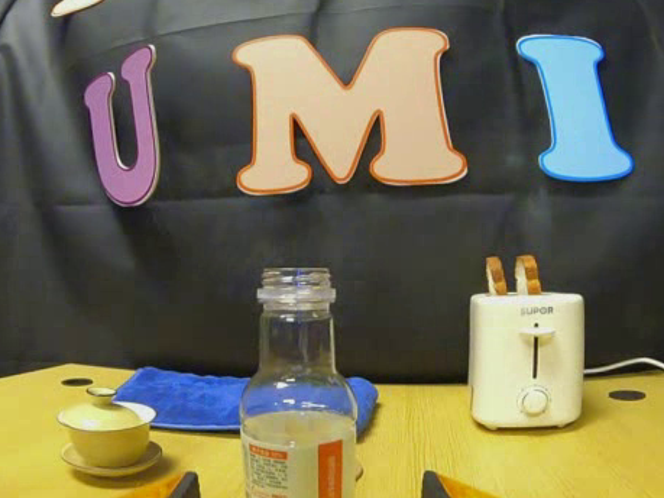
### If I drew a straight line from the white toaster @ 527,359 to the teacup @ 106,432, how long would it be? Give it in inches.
16 inches.

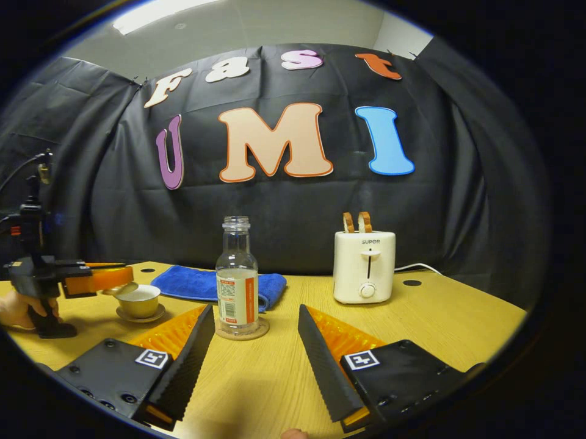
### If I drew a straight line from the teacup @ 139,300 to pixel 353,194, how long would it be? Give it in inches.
23 inches.

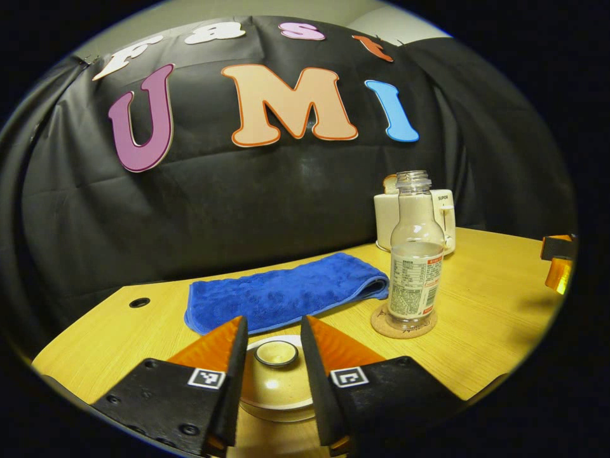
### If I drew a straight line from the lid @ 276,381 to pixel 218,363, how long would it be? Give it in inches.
4 inches.

